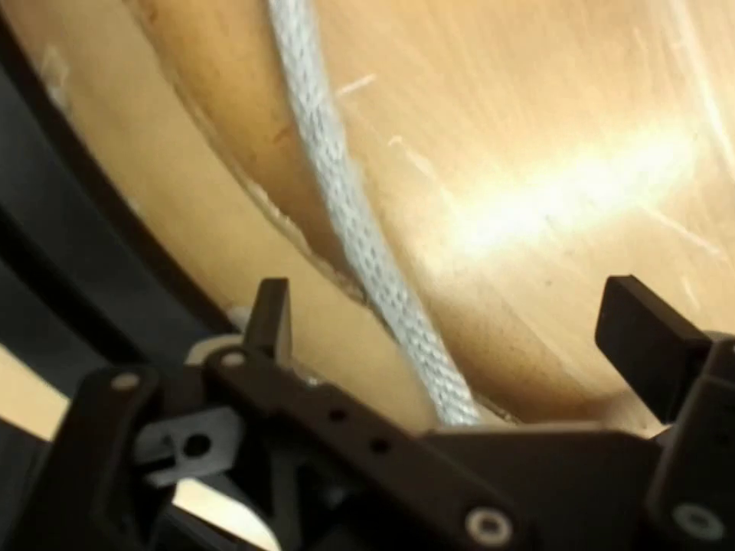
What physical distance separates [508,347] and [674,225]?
0.11m

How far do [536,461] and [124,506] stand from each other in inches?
2.40

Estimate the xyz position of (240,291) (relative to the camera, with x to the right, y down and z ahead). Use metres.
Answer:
(-0.051, 0.006, 0.225)

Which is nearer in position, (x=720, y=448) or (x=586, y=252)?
(x=720, y=448)

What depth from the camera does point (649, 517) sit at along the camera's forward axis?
7.1 cm

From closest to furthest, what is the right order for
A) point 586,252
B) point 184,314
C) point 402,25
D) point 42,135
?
point 42,135 < point 184,314 < point 402,25 < point 586,252

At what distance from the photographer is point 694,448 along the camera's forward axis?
81mm

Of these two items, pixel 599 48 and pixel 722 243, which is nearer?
pixel 599 48

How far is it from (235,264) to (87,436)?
0.436 feet

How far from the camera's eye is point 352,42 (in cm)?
23.5

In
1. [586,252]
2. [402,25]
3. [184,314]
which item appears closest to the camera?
[184,314]

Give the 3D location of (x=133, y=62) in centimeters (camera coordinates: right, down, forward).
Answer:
(-7.4, -6.7, 17.6)

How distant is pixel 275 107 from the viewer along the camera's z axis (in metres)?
0.25

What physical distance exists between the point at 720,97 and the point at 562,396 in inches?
7.63

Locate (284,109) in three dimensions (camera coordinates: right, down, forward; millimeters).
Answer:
(-37, -73, 246)

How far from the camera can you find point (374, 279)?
0.27 metres

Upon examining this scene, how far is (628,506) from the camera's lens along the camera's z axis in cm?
8.0

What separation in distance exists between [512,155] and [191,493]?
0.960 feet

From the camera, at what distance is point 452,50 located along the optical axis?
9.55 inches

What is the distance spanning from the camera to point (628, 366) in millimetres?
149

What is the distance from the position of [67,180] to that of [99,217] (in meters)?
0.01

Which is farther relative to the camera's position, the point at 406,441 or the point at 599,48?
the point at 599,48

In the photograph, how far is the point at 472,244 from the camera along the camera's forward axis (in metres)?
0.30
